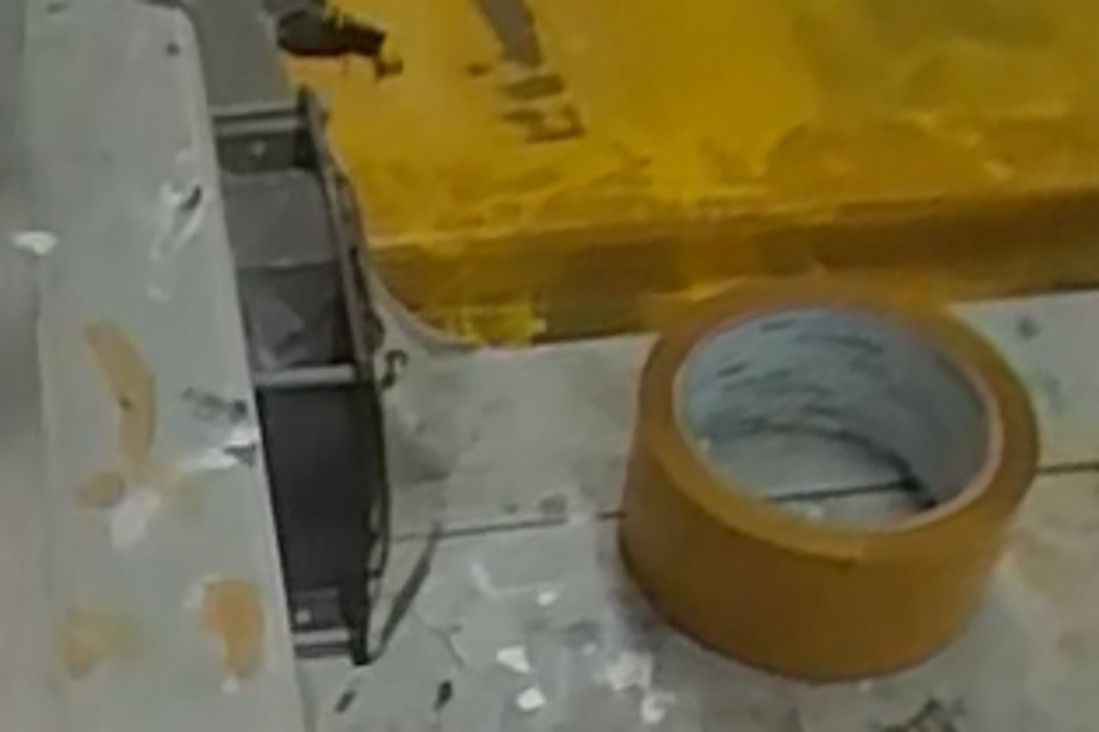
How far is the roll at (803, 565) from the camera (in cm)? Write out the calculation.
Edge pixels: (624, 473), (1036, 473)
Real size ≈ 10.8 cm
Size in pixels = 1036 − 624 = 412 px
Focal length ≈ 1980 px
Depth = focal length × real size ÷ size in pixels = 1980 × 10.8 ÷ 412 = 51.9 cm
